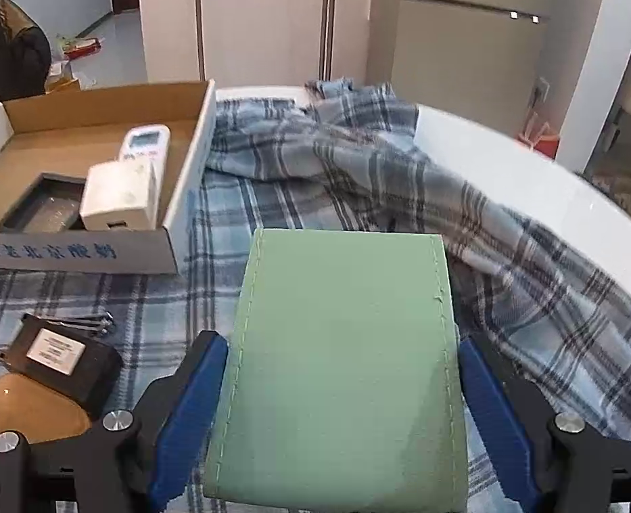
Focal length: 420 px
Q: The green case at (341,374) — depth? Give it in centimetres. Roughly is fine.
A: 11 cm
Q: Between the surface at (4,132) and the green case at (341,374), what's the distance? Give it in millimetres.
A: 414 mm
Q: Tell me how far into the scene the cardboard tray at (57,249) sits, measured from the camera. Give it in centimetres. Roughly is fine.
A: 22 cm
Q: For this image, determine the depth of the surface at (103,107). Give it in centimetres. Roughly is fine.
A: 33 cm
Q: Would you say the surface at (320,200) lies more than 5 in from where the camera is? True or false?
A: True
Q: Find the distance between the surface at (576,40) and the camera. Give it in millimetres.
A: 1174 mm
